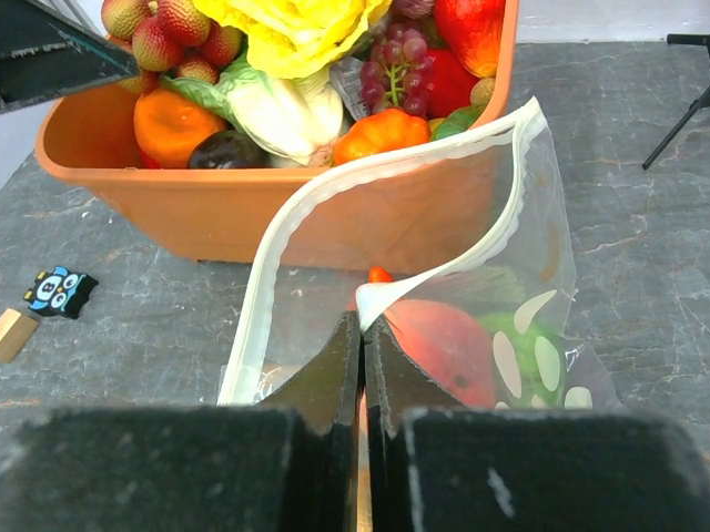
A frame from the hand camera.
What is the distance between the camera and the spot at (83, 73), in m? 0.271 metres
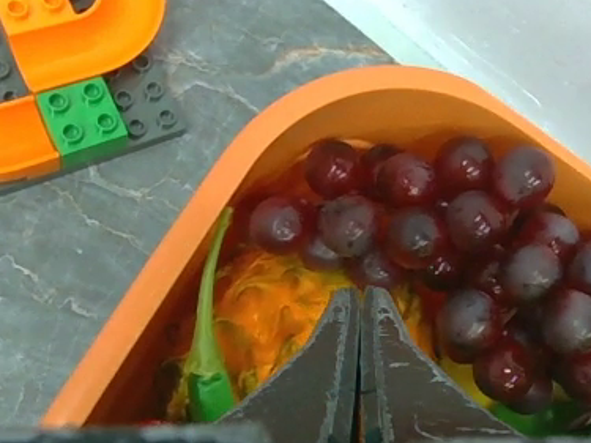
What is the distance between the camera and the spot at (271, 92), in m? 0.387 metres
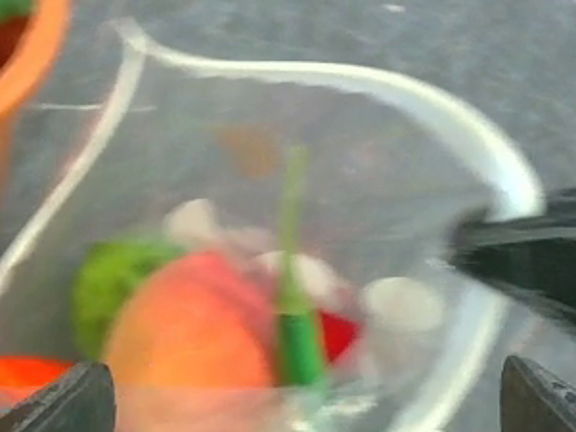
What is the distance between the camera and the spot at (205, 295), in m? 0.281 metres
